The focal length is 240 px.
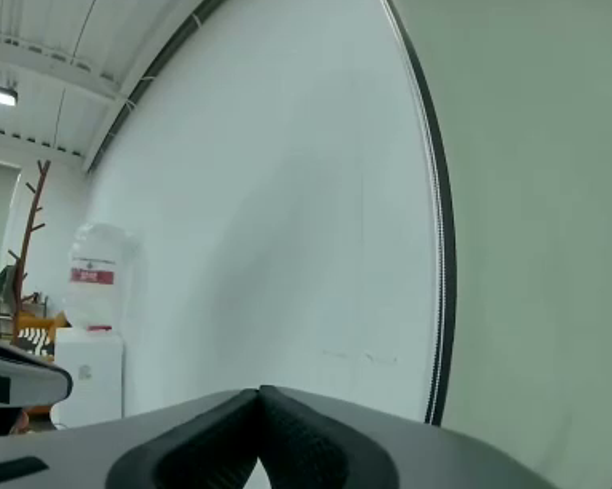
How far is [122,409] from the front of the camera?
69.8 centimetres

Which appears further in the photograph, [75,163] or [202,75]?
[75,163]

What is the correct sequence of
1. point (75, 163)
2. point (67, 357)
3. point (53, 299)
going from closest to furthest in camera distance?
point (67, 357)
point (53, 299)
point (75, 163)

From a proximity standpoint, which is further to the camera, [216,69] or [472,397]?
[216,69]

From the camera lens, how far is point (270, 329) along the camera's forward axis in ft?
1.35

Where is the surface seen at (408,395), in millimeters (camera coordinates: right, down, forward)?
(138, 190, 272)

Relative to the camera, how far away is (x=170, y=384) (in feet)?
1.82

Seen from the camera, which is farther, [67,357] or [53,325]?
[53,325]

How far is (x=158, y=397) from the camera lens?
1.891ft

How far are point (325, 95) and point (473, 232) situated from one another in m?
0.39

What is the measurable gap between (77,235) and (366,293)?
3.748 feet

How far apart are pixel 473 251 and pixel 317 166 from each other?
1.080ft

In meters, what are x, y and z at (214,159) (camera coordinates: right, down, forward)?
(-0.257, -0.253, 0.654)

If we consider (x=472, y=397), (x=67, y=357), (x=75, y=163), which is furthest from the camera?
(x=75, y=163)

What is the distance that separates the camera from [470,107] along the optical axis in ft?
1.53

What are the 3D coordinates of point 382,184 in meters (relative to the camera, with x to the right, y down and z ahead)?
(0.116, -0.090, 0.360)

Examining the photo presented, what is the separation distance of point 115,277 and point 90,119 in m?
2.52

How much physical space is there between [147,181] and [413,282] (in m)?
1.16

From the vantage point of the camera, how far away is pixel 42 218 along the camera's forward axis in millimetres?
2113

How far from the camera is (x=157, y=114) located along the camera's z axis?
1.17 meters

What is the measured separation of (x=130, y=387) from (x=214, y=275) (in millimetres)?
700

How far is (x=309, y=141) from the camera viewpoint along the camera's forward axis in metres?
0.46

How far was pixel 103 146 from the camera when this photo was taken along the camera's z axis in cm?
230.9
